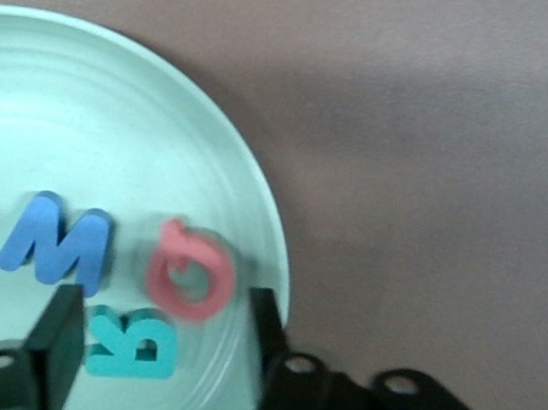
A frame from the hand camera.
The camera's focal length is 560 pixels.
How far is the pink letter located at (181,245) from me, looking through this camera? Approx. 0.208 meters.
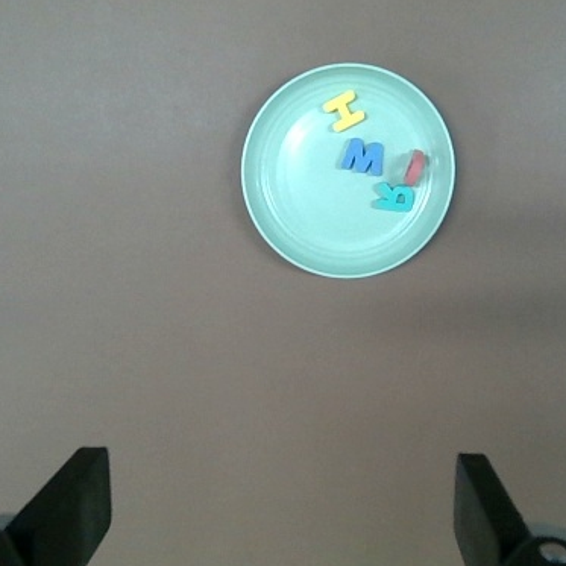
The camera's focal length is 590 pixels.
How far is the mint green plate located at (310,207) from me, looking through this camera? Approx. 0.580 meters.
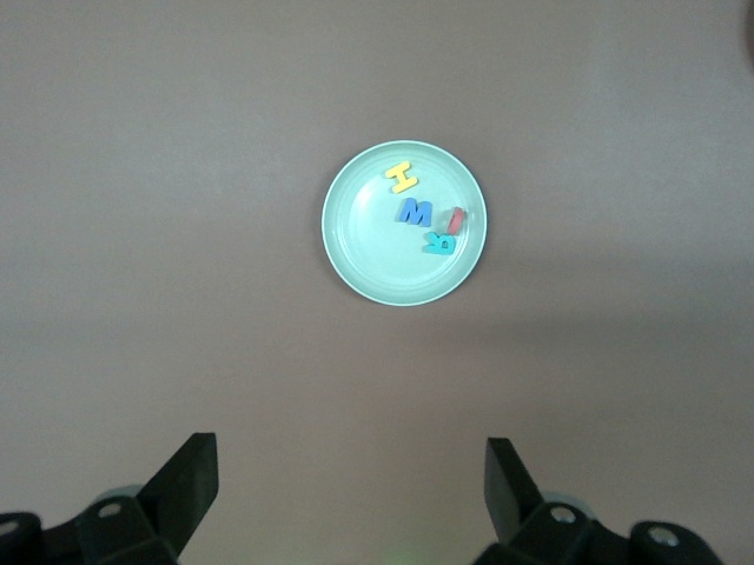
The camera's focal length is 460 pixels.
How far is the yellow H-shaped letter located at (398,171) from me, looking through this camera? Approx. 0.561 meters.
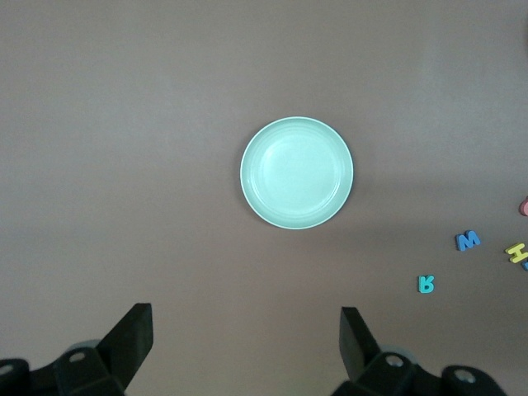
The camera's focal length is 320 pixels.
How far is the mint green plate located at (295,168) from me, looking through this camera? Approx. 0.588 meters.
